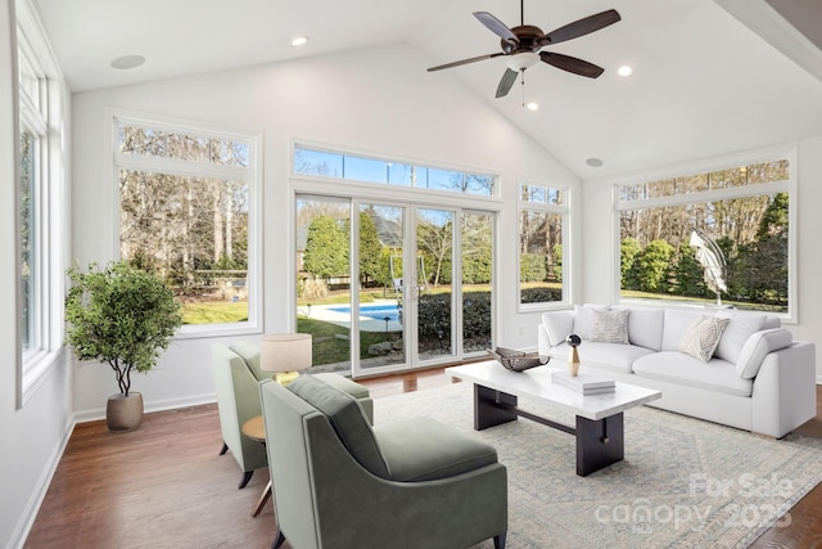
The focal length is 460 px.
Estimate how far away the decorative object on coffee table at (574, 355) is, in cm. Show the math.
Edge pixels: (573, 333), (573, 376)
Physical size ≈ 32.0 cm
Apparent size = 376 - 333 = 43 px
Distance = focal length * physical size / apparent size = 460 * 32.0 / 43 = 342.3 cm
